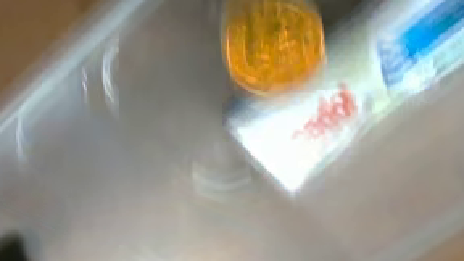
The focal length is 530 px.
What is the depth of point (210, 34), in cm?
25.8
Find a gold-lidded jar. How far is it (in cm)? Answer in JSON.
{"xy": [271, 33], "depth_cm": 20.2}
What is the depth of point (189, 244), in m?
0.30
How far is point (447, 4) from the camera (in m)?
0.21
